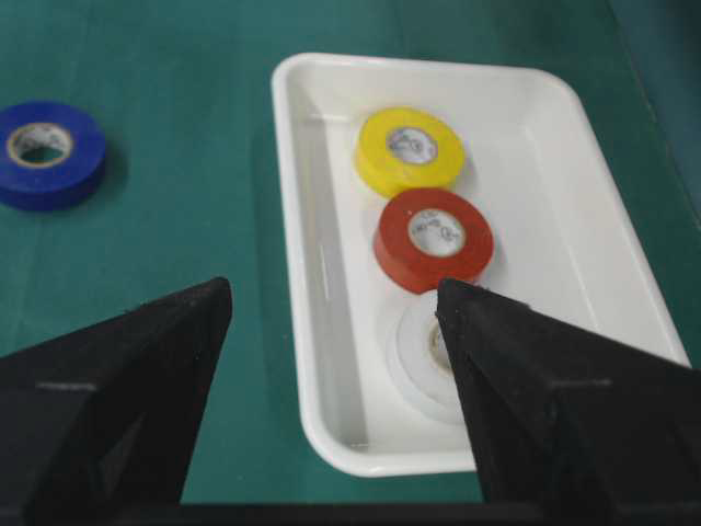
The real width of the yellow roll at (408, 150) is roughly 7.5cm.
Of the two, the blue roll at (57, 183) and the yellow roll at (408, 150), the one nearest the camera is the blue roll.
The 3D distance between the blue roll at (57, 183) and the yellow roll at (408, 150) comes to 22.1cm.
